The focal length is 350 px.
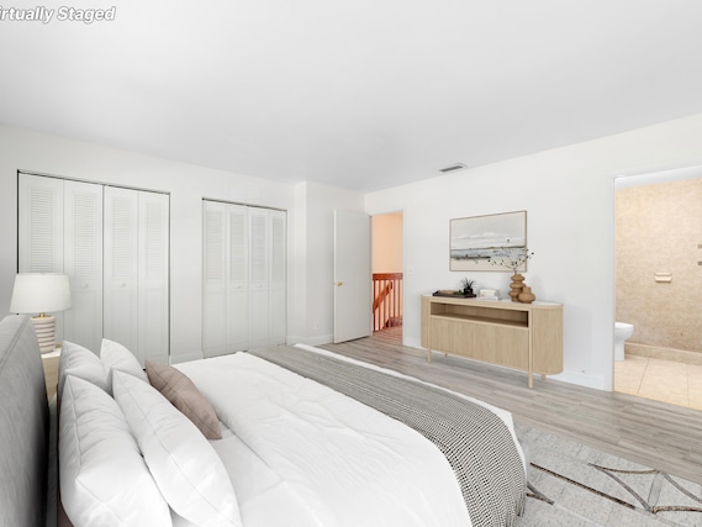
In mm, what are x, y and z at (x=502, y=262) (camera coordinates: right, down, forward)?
(1812, -15, 4065)

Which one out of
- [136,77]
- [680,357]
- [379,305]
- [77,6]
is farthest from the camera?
[379,305]

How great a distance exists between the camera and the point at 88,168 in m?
3.71

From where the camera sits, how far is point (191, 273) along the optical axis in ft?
14.3

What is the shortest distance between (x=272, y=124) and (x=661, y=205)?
5.12 metres

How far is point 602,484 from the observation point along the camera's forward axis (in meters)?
1.87

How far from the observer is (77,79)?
246 cm

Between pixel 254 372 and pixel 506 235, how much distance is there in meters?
3.22

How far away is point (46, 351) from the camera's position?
277 cm

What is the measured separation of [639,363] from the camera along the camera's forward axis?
4257 millimetres

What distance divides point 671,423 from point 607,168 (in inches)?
89.2

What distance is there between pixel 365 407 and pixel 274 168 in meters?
3.63

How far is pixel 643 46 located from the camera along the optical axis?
193 centimetres

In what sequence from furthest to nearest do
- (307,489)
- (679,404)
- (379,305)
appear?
(379,305) > (679,404) > (307,489)

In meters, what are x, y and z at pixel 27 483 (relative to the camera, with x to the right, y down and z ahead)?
(-0.72, 0.49, 0.81)

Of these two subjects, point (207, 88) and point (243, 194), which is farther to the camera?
point (243, 194)

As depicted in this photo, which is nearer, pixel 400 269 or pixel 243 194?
pixel 243 194

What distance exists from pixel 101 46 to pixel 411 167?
3.15 metres

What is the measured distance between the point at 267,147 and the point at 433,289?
2.81m

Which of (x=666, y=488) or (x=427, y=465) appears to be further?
(x=666, y=488)

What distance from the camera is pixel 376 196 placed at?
5712mm

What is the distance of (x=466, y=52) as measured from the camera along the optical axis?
80.5 inches

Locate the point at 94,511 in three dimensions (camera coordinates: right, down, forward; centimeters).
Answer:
(-57, 55, 80)
